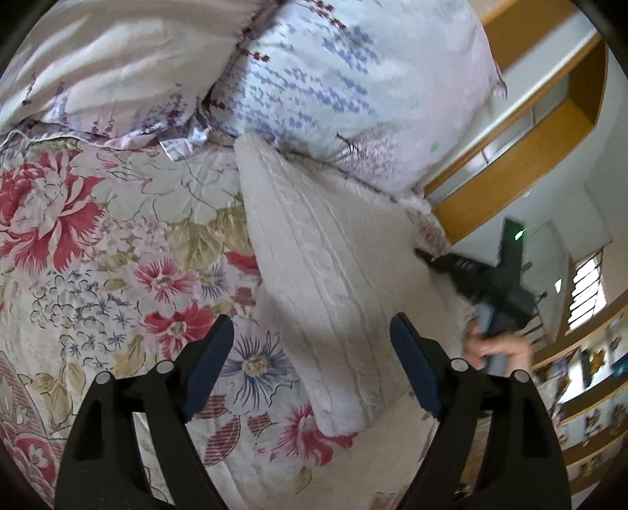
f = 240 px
Prompt: i need the depth for the spot at (x=254, y=441)
Use centimeters.
Response: 10.4 centimeters

Prompt: Seen from the camera, which is farther off, the spot at (x=430, y=381) or the spot at (x=411, y=121)?
Response: the spot at (x=411, y=121)

Prompt: Quick one: depth of the spot at (x=232, y=420), in centimeters?
Response: 10.5 centimeters

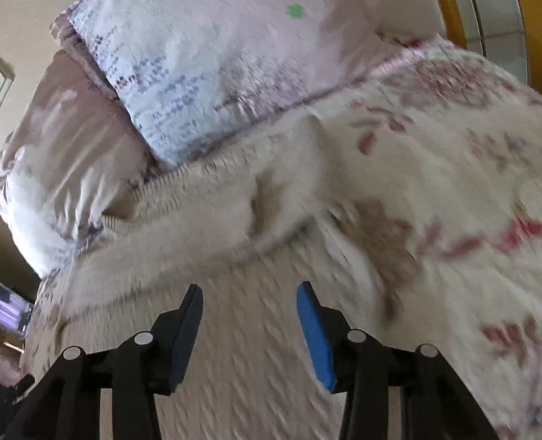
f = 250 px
Prompt: i need the depth for the spot at (x=319, y=346)
Use centimeters.
Response: 7.9 centimeters

Prompt: Seen from the camera, which is farther off, the spot at (x=405, y=44) or the spot at (x=92, y=359)?
Response: the spot at (x=405, y=44)

Prompt: Quick one: depth of the spot at (x=250, y=70), in centimeters?
Response: 28.2 centimeters

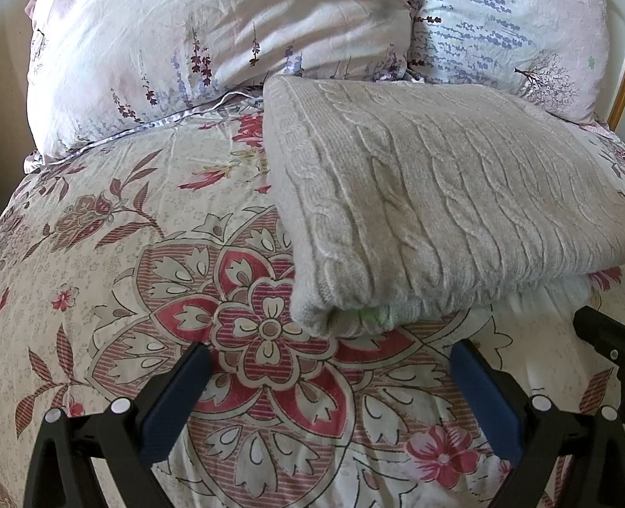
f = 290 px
Prompt: i need the depth for the spot at (x=204, y=71)
Use centimeters.
Response: 23.0 centimeters

Prompt: Seen from the camera, which is farther off, the spot at (x=375, y=459) or the spot at (x=269, y=37)?
Response: the spot at (x=269, y=37)

Prompt: Quick one: depth of the spot at (x=368, y=315), in centimeters?
Response: 9.3 centimeters

